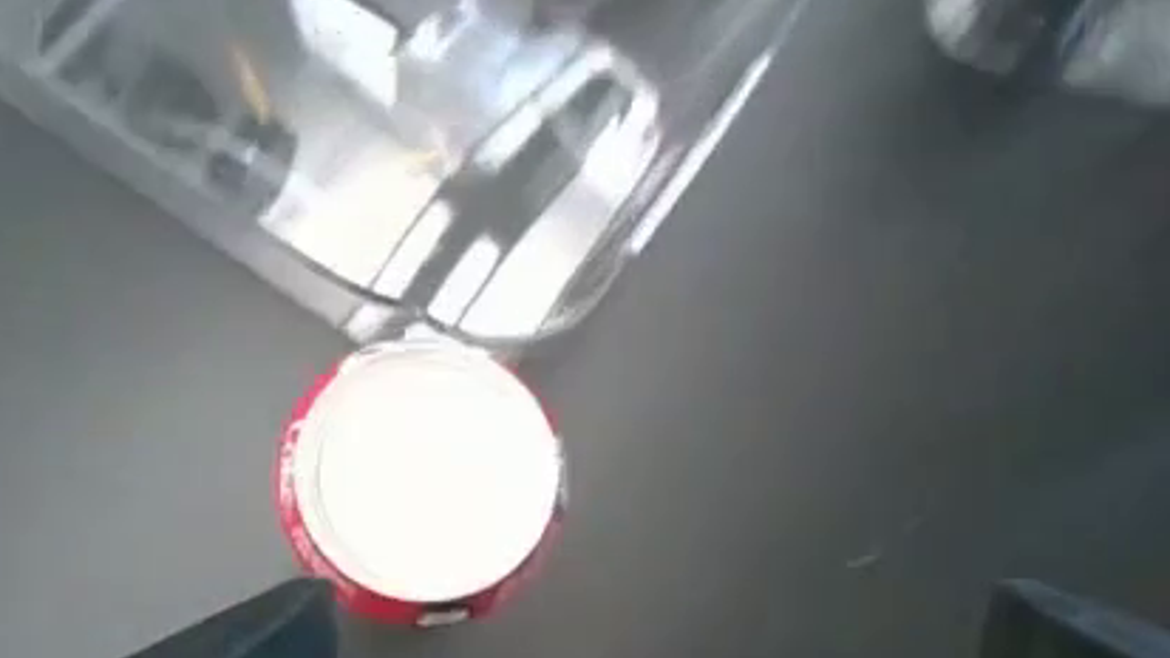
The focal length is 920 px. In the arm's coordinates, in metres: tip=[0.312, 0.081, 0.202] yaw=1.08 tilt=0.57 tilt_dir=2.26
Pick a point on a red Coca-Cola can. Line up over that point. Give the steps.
Red Coca-Cola can: pixel (420, 452)
Where the gripper would land: (485, 630)
Gap right in the image ≈ -0.027 m
Gap up in the image ≈ 0.036 m
Image right, in the arm's axes = (cos(yaw), sin(yaw)) = (cos(1.08), sin(1.08)) = (0.471, 0.882)
Image up, in the arm's axes = (-sin(yaw), cos(yaw)) = (-0.882, 0.471)
Move = gap right × image right + gap up × image up = -0.027 × (0.471, 0.882) + 0.036 × (-0.882, 0.471) = (-0.044, -0.007) m
New position = tip + move = (0.312, 0.081) + (-0.044, -0.007) = (0.268, 0.074) m
Length of the move = √((-0.044)² + (-0.007)²) = 0.045 m
Lined up already (within 0.02 m)? 0.045 ≥ 0.02, so no
